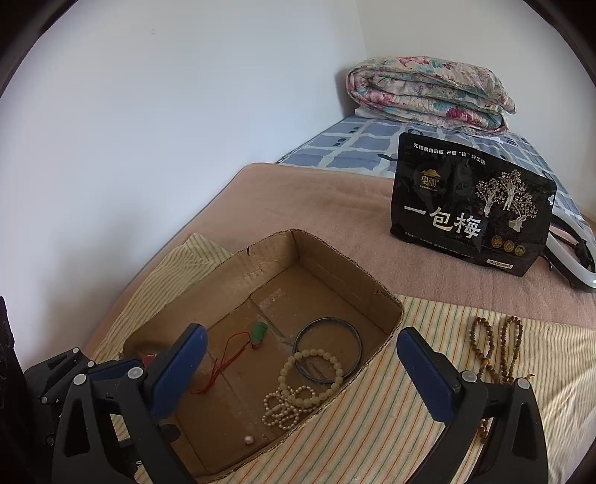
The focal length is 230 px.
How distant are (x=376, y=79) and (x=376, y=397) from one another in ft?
3.37

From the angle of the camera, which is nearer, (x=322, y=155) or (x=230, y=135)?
(x=230, y=135)

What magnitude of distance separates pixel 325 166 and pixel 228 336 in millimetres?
454

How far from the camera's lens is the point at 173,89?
0.30m

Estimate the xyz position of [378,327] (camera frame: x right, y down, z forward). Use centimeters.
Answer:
(8.2, 7.1, 22.3)

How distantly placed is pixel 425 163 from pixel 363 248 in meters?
0.14

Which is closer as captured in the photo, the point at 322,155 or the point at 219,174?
the point at 219,174

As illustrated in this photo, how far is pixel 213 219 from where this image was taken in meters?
0.43

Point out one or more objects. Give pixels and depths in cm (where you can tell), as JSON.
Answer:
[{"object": "brown bead necklace", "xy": [503, 349]}, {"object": "striped cloth", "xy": [373, 428], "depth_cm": 15.7}, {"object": "cardboard box", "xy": [357, 297], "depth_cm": 23.3}]

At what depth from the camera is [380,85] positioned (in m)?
0.70

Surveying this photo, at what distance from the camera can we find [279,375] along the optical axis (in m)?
0.21

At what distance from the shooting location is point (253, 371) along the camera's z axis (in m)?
0.21

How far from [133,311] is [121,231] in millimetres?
150

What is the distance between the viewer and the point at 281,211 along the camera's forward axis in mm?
406

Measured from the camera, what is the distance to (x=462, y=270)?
0.25 meters

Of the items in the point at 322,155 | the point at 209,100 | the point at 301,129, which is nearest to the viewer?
the point at 209,100

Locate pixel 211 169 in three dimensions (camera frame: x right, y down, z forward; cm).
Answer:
(-20.0, -20.2, 46.4)

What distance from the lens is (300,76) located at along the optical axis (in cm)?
58.7
